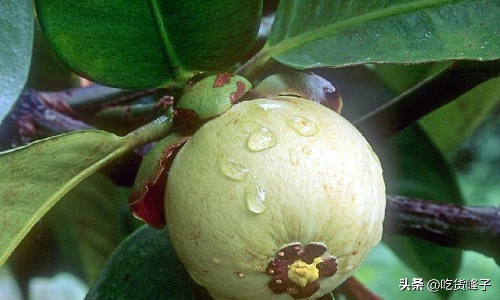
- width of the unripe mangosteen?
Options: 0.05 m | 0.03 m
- 0.05 m
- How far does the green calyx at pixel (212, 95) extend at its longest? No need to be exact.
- 0.02 m
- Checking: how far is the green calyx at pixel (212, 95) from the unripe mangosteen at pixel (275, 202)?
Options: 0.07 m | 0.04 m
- 0.04 m
